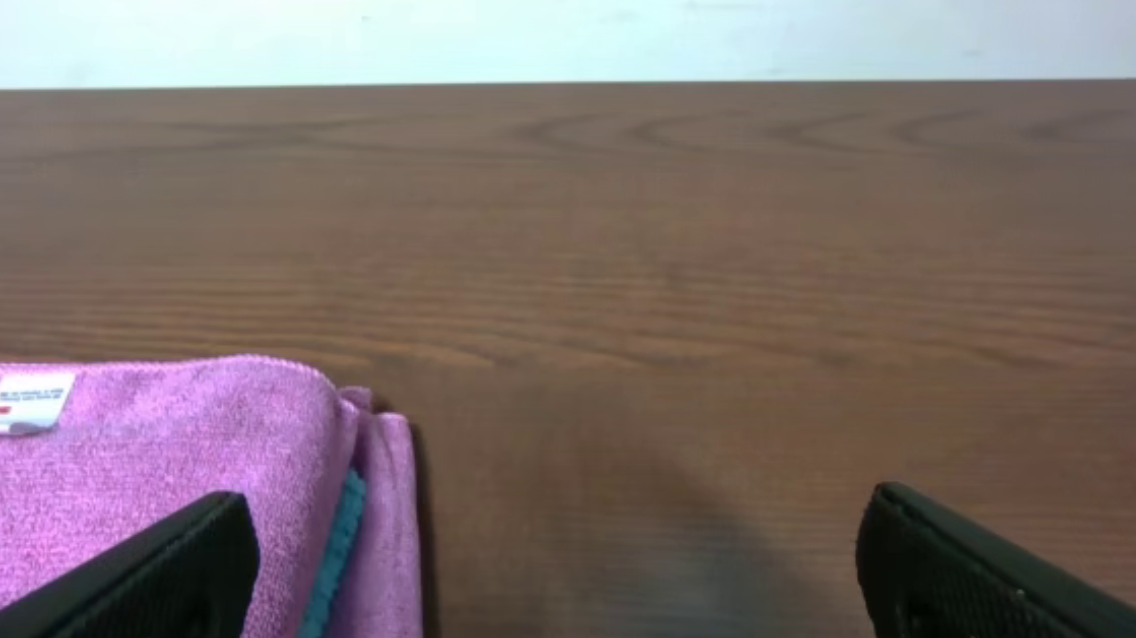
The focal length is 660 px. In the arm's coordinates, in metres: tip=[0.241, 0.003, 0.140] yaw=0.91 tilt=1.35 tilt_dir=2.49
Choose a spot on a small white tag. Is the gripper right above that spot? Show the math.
Small white tag: at (27, 403)
Going straight down, the gripper lands: below the picture
Offset right in the picture ≈ -0.158 m
Offset up in the picture ≈ 0.079 m
Picture right, in the arm's axes = (cos(yaw), sin(yaw)) = (cos(0.91), sin(0.91)) = (0.614, 0.790)
Picture up, in the arm's axes = (-sin(yaw), cos(yaw)) = (-0.790, 0.614)
Move = offset right × picture right + offset up × picture up = -0.158 × (0.614, 0.790) + 0.079 × (-0.790, 0.614) = (-0.159, -0.076) m
Target = tip + move = (0.241, 0.003) + (-0.159, -0.076) = (0.082, -0.073) m
Distance to move = √((-0.159)² + (-0.076)²) = 0.176 m
Lined up (within 0.02 m)? 0.176 ≥ 0.02, so no
